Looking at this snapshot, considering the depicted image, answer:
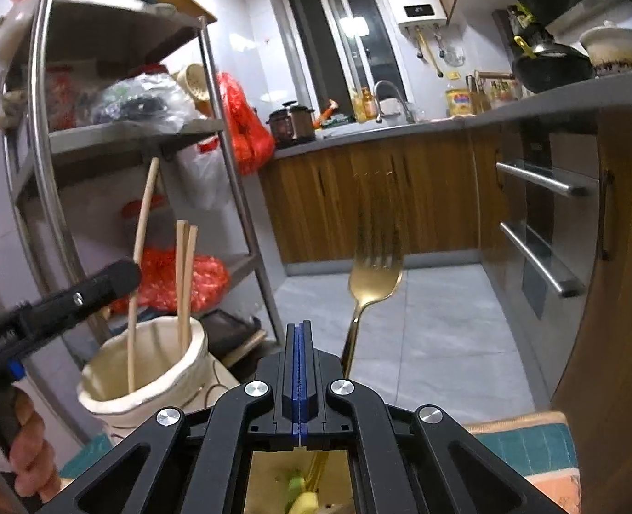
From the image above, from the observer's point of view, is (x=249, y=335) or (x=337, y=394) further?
(x=249, y=335)

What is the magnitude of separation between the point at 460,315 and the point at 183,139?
1224 mm

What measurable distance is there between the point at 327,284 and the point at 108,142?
1.354 meters

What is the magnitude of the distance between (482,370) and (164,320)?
3.127 ft

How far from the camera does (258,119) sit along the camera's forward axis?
1.314 m

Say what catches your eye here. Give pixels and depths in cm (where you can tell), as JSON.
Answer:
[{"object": "gold fork", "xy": [373, 277], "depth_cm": 12.8}, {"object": "teal mat", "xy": [525, 442]}, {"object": "metal shelf rack", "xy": [226, 153], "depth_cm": 75.7}, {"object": "long chopstick", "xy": [140, 230]}]

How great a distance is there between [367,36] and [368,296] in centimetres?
227.3

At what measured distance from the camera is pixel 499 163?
0.735m

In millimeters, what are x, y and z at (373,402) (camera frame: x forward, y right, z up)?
(71, 17, -41)

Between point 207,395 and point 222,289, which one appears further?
point 222,289

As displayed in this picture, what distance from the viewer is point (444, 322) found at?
1.061 metres

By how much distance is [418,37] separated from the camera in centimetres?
139.7

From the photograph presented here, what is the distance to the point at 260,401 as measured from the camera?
2.88 inches

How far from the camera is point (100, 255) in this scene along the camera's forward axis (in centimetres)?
67.2

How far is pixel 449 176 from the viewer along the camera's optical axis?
4.220ft

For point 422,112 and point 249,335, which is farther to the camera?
point 422,112

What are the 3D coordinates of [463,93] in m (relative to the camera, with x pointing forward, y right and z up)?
(1.302, 0.881, 0.965)

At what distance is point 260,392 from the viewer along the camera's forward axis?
76mm
